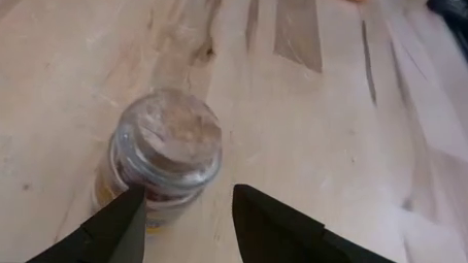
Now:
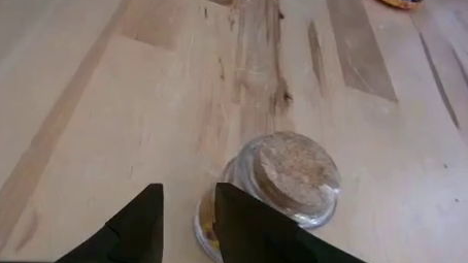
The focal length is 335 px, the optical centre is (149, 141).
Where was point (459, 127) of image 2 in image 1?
[375, 103]
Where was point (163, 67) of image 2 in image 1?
[91, 9]
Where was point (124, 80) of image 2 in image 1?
[47, 14]
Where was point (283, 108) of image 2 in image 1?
[204, 61]
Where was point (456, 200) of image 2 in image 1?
[353, 160]
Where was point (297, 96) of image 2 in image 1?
[221, 53]
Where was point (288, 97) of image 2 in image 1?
[211, 53]
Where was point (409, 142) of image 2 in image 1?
[323, 108]
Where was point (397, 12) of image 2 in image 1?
[345, 1]
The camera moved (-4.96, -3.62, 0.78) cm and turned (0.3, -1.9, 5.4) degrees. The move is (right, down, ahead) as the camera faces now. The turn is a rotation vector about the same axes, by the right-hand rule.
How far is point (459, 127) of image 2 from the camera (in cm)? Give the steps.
Match in image 1: (375, 103)
Lens distortion: too large to triangulate
Depth ~ 25.1 cm
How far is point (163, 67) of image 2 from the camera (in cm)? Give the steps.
Match in image 1: (91, 9)
Lens distortion: small
With the camera's turn undone = (91, 9) rotated by (-0.3, 1.9, -5.4) degrees = (91, 17)
Shift in x = 91 - 163 = -72 px
Pixels from centre = 91 - 149 = -58 px
Depth = (focal length * move right - pixels from centre * move ahead) / shift = (335 * (-4.96) - (-58) * 0.78) / (-72) = (-1661.6 - (-45.24)) / (-72) = -1616.36 / (-72) = 22.4 cm
